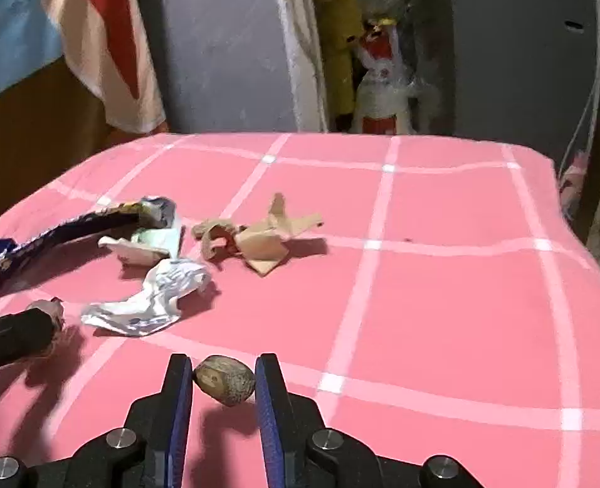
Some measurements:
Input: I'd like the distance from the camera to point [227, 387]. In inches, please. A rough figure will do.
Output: 5 inches from the camera.
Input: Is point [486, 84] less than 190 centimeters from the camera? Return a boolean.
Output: True
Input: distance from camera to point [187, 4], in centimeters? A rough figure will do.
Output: Its depth is about 58 centimeters.
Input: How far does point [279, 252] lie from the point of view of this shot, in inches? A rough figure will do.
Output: About 9 inches.
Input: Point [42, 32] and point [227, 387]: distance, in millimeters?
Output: Roughly 439 millimeters in a straight line.
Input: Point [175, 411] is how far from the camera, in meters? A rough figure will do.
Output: Depth: 0.08 meters.
